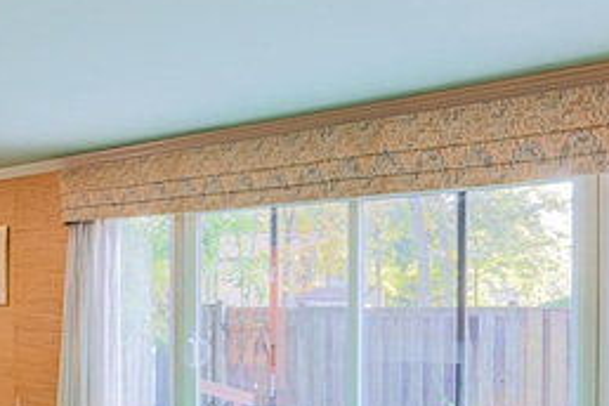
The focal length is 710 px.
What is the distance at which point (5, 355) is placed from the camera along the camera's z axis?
561 centimetres

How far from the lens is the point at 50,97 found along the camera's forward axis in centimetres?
373

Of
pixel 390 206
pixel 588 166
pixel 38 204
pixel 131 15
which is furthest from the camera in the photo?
pixel 38 204

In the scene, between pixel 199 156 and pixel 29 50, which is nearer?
pixel 29 50

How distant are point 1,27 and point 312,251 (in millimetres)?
2327

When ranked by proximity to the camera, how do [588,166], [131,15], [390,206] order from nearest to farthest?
[131,15] < [588,166] < [390,206]

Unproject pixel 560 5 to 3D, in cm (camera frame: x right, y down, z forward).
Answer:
(89, -69, 281)

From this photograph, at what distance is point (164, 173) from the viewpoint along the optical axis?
472 cm

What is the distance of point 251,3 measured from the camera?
2648mm

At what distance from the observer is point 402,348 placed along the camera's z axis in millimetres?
4109

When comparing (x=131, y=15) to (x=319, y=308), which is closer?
(x=131, y=15)

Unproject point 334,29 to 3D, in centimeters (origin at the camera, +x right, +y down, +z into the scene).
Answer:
(9, -67, 295)

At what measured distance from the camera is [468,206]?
4.05 meters

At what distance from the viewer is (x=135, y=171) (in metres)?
4.85

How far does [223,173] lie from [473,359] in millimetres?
1848

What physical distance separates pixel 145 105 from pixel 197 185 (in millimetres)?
790

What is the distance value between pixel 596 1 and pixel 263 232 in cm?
243

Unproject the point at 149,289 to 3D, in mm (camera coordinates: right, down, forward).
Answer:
(-1155, 639, 5083)

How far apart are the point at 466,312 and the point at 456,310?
2.0 inches

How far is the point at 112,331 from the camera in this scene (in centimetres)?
499

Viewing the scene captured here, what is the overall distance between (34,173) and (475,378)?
373 cm

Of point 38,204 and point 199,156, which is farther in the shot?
point 38,204

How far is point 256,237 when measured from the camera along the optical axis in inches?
184
